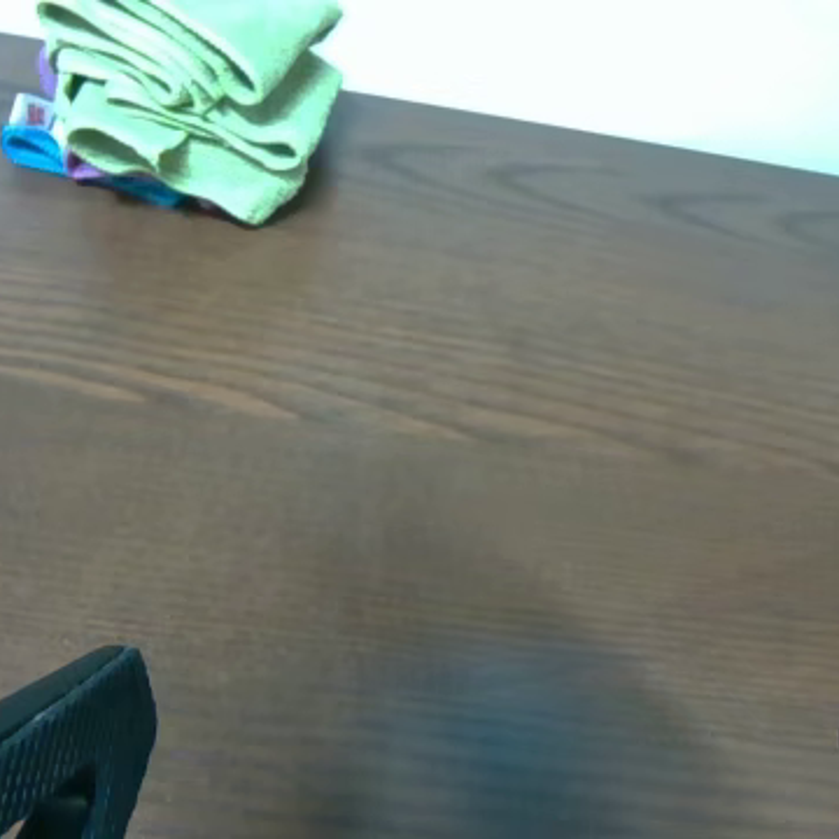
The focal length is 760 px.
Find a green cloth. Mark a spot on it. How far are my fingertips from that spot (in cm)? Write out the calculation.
Where the fingertips would meet: pixel (485, 688), depth ~ 9.5 cm
Green cloth: pixel (199, 89), depth ~ 36.2 cm
Ahead = object depth - fingertip depth = 36.2 - 9.5 = 26.7 cm
Right of the fingertips ~ -14.1 cm
Down from the fingertips ~ -19.3 cm
Straight-line distance = sqrt(ahead**2 + right**2 + down**2) = sqrt(26.7**2 + (-14.1)**2 + (-19.3)**2) = 35.8 cm
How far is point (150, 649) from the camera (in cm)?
23.5
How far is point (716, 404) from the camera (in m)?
0.375
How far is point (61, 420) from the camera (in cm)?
29.4
